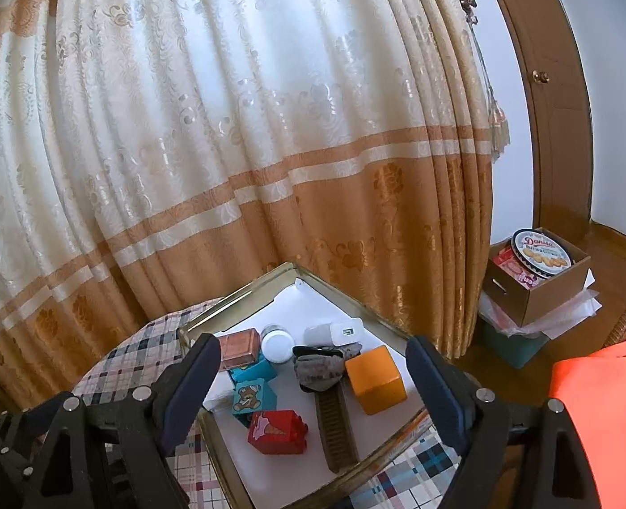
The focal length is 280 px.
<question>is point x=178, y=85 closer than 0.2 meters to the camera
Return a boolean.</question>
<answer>false</answer>
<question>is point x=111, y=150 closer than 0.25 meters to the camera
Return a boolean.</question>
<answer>false</answer>
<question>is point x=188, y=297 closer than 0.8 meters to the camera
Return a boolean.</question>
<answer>true</answer>
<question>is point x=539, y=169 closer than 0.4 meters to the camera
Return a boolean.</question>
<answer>false</answer>
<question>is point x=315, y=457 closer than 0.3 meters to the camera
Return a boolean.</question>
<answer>true</answer>
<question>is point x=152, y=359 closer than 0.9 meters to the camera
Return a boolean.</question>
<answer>true</answer>
